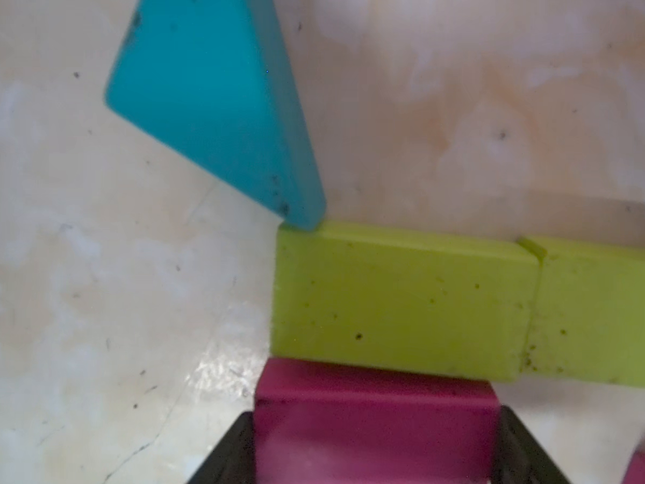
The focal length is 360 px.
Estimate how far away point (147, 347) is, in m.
0.102
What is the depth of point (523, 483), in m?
0.077
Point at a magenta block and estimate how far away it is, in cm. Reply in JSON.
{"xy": [356, 431], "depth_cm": 8.8}
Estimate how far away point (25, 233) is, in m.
0.096
